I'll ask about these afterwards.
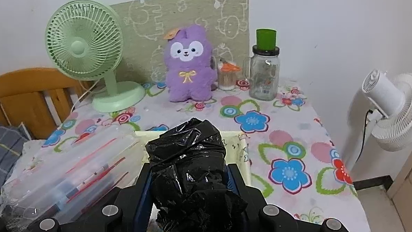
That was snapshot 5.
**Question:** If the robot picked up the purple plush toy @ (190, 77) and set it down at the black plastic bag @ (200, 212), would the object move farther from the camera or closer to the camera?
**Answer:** closer

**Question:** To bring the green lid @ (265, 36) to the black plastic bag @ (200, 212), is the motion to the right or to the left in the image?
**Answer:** left

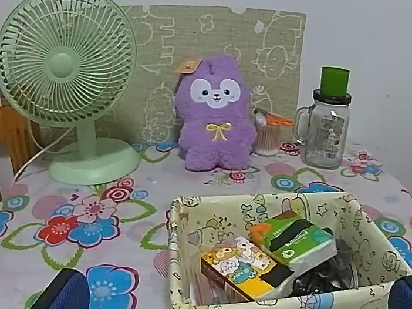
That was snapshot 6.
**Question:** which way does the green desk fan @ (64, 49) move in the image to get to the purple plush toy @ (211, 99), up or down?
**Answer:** down

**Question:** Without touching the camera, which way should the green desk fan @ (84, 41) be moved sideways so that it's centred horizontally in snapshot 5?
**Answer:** right

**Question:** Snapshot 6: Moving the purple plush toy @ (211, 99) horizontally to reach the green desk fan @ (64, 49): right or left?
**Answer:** left

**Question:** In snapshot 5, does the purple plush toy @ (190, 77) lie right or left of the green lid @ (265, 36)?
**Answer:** left

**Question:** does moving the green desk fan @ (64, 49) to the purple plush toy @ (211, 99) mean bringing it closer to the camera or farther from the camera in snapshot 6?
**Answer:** farther

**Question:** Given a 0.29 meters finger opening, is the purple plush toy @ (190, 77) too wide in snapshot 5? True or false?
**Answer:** false

